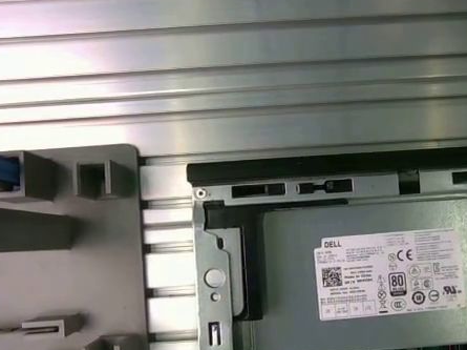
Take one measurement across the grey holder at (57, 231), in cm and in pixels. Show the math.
Physical size ≈ 2.8 cm
Opposite edges: (10, 209), (10, 251)
Apparent size = 251 − 209 = 42 px
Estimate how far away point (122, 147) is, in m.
0.372
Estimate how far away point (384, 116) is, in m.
0.378
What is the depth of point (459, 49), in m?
0.382
